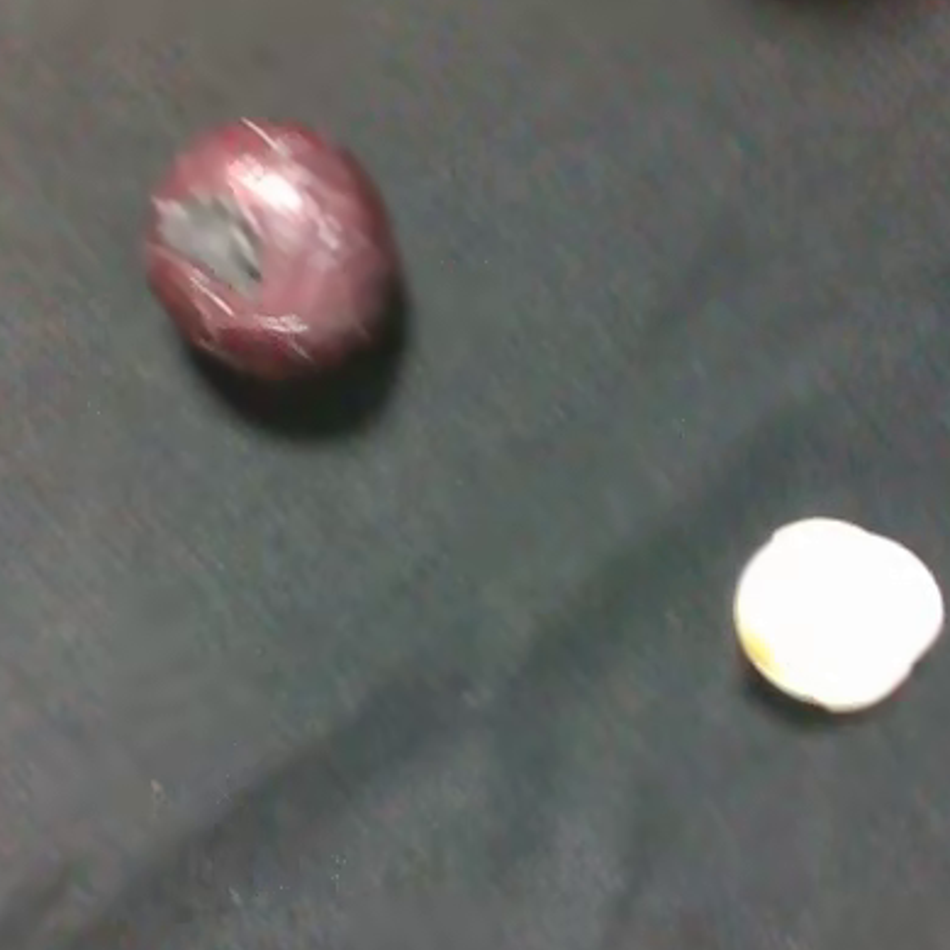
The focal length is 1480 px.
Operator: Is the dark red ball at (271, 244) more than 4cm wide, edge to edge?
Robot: yes
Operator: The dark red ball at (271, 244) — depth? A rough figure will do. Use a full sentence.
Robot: Seen from the camera, the dark red ball at (271, 244) lies at a depth of 34cm.
